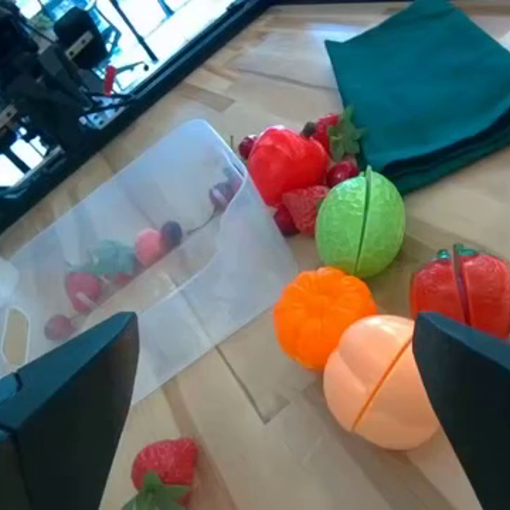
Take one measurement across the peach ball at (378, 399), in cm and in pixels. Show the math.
True size ≈ 5.1 cm
Edges: (359, 320), (391, 449)
Size in pixels = √((391 - 359)² + (449 - 320)²) = 133 px
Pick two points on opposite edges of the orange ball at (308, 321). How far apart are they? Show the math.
True size ≈ 5.2 cm
Edges: (281, 349), (355, 276)
Size in pixels = √((355 - 281)² + (349 - 276)²) = 104 px
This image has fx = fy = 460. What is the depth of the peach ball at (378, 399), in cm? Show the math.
Distance = focal length · true size / size in pixels = 460 · 5.1 / 133 = 17.6 cm
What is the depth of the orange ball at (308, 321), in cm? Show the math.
Distance = focal length · true size / size in pixels = 460 · 5.2 / 104 = 23.0 cm
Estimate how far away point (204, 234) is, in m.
0.384
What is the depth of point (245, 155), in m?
0.415
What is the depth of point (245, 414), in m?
0.248
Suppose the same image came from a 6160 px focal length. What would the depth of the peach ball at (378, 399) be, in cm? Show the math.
Distance = focal length · true size / size in pixels = 6160 · 5.1 / 133 = 236.2 cm
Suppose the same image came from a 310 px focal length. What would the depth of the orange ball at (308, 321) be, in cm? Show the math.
Distance = focal length · true size / size in pixels = 310 · 5.2 / 104 = 15.5 cm
